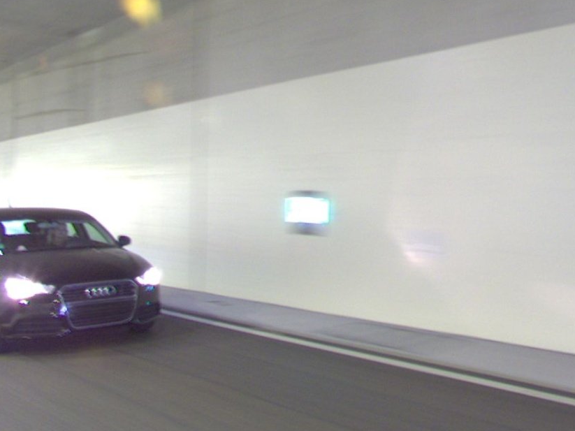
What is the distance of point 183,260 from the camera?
11957mm

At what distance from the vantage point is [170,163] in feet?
40.5

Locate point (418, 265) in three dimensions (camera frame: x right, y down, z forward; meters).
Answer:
(1.44, 0.54, 7.61)

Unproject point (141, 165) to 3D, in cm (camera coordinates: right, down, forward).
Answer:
(-256, -89, 1329)

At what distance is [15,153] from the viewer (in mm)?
19208

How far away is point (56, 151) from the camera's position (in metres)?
16.8

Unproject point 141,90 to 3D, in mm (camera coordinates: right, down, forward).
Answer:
(-2561, -2199, 13271)

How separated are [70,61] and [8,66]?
10.9 ft

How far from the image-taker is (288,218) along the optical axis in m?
9.62

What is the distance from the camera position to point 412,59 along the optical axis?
7.71m

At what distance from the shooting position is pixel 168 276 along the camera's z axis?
40.5 ft

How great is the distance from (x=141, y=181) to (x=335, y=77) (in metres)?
5.58

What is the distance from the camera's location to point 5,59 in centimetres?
1805

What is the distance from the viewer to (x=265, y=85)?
33.1ft

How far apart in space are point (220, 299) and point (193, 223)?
1.40 metres
